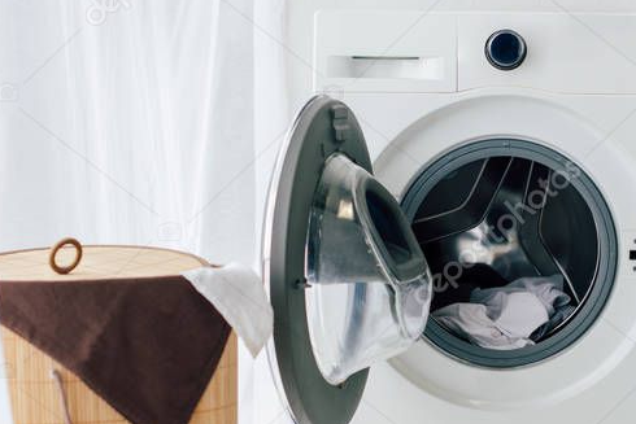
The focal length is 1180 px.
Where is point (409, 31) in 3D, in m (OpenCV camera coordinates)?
(0.17, -0.32, 2.15)

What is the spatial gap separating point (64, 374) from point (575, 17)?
1.15 meters

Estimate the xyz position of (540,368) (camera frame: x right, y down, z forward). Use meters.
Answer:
(0.40, 0.28, 2.10)

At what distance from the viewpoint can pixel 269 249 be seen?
146 centimetres

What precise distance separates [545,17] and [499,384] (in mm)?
672

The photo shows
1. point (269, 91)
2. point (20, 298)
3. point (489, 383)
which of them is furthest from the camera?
point (269, 91)

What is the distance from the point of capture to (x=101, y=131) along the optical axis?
1881mm

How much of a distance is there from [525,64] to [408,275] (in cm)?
63

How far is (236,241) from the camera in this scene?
2403 millimetres

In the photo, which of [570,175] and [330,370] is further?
[570,175]

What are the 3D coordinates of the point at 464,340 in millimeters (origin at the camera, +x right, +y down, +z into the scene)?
(266, 234, 2127)

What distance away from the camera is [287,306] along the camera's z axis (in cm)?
145

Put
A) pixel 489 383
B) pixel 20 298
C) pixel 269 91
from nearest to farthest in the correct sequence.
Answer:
pixel 20 298
pixel 489 383
pixel 269 91

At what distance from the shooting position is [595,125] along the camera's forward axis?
2.10 meters

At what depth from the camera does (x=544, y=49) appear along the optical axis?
2.14 metres

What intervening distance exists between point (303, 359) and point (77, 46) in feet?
1.89

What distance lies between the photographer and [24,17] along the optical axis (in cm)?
159

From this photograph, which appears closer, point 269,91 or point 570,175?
point 570,175

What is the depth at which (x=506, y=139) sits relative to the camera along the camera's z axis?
2127mm

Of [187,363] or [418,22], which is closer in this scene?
[187,363]

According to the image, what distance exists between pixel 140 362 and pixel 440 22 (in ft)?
3.17

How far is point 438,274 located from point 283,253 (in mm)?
795

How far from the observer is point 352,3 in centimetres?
273
